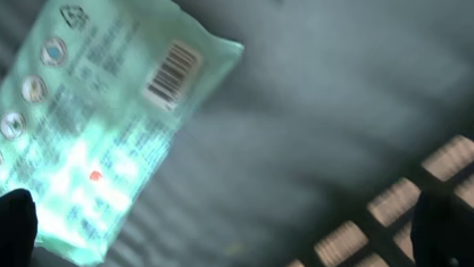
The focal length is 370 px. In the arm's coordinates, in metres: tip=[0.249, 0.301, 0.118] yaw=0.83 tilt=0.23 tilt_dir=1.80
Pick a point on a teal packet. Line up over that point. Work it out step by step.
Teal packet: pixel (122, 64)
Going straight down, the gripper lands at: (194, 108)
Gap right in the picture ≈ -0.031 m
Gap up in the picture ≈ 0.022 m
Picture right, in the arm's axes = (cos(yaw), sin(yaw)) = (cos(0.83), sin(0.83)) = (0.675, 0.738)
Picture up, in the arm's axes = (-sin(yaw), cos(yaw)) = (-0.738, 0.675)
Move = gap right * picture right + gap up * picture up = -0.031 * (0.675, 0.738) + 0.022 * (-0.738, 0.675) = (-0.037, -0.008) m
Target = tip + move = (0.249, 0.301) + (-0.037, -0.008) = (0.212, 0.293) m
Length of the move = sqrt((-0.037)^2 + (-0.008)^2) = 0.038 m
Lined up to begin with (within 0.02 m)? 0.038 >= 0.02, so no
